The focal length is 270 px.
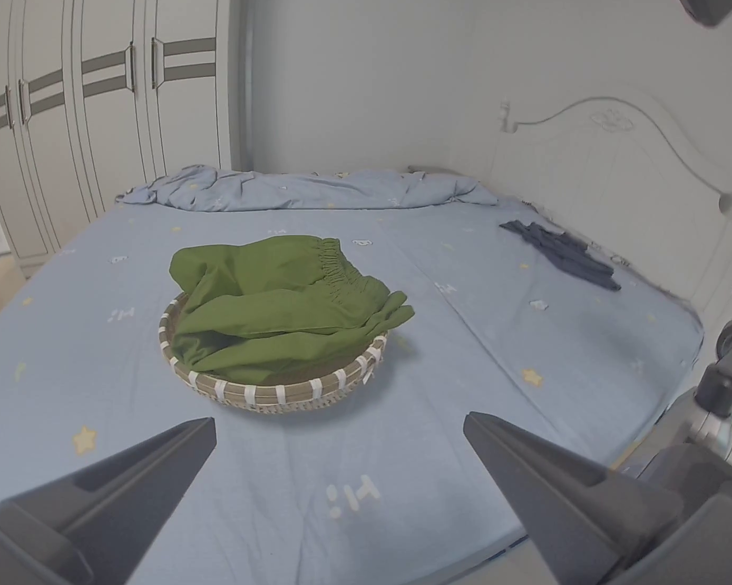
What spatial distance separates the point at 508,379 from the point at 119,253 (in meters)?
0.869

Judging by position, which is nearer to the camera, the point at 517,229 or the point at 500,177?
the point at 517,229

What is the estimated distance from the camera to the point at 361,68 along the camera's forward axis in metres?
1.458

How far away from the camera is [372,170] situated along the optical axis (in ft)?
3.933

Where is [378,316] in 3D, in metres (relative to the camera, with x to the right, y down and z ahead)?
(0.014, 0.026, 0.306)

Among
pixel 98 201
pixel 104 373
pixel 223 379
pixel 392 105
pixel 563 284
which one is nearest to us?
pixel 223 379

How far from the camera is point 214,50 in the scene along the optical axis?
824mm

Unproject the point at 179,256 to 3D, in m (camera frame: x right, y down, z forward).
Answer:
(-0.247, -0.048, 0.312)

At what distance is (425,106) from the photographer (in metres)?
1.727

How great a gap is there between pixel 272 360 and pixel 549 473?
0.221 metres

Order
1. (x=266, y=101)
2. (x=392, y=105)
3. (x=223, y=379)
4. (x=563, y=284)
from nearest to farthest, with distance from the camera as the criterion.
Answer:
(x=223, y=379) < (x=563, y=284) < (x=266, y=101) < (x=392, y=105)

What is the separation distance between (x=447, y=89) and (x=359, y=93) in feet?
2.259

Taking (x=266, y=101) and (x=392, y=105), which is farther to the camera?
(x=392, y=105)

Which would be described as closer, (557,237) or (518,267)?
(518,267)

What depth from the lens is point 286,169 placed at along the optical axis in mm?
1730

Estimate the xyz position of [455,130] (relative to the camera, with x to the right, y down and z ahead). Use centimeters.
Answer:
(71.5, -124.8, 188.3)

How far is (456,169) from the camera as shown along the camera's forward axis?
6.456 ft

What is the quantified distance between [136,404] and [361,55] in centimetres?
204.9

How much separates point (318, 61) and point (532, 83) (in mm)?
1266

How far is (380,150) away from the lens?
182.8cm

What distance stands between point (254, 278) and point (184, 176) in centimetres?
84.1

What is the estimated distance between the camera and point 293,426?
27.6 centimetres

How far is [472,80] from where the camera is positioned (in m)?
1.578
